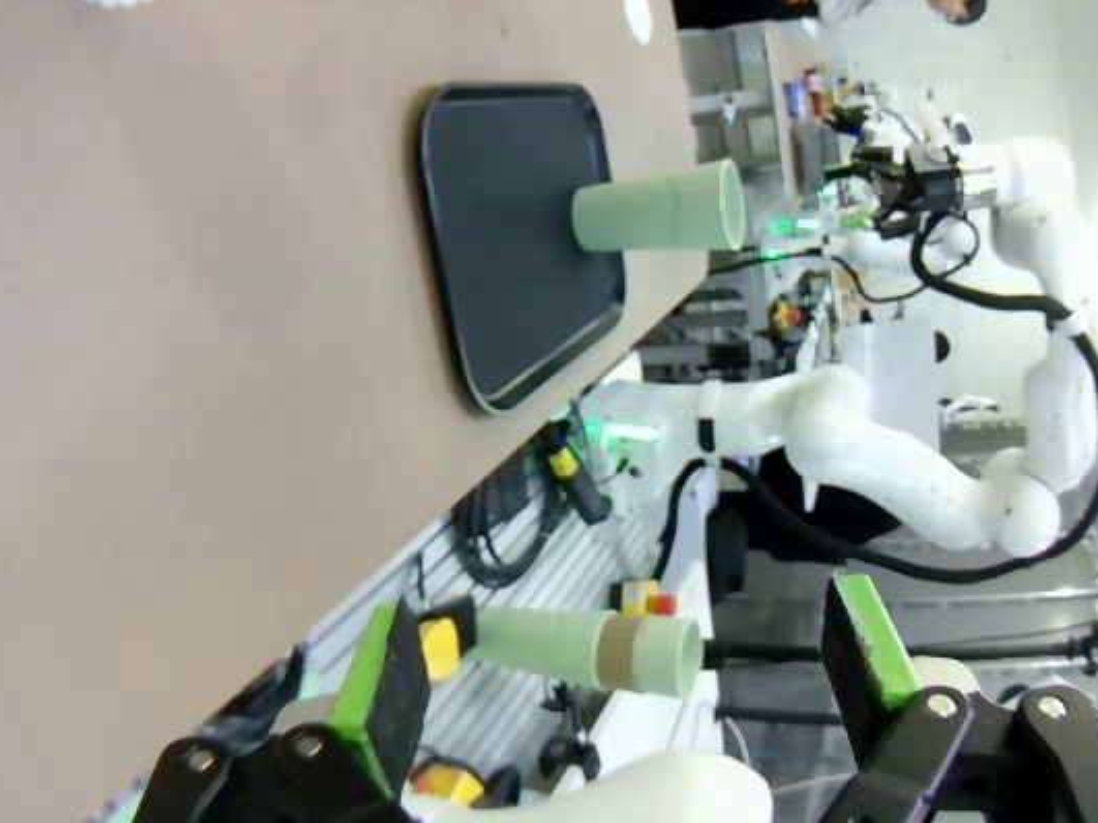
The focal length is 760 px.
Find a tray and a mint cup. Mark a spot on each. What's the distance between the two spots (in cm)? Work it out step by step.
Tray: pixel (511, 245), depth ≈ 64.5 cm
Mint cup: pixel (658, 211), depth ≈ 69.9 cm
Gap across the image ≈ 13.8 cm
Depth gap = 69.9 − 64.5 = 5.4 cm
Distance = √(gap across the image² + depth gap²) = √(13.8² + 5.4²) = 14.8 cm
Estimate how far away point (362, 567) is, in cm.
45.6
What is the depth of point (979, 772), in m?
0.08
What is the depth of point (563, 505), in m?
1.02
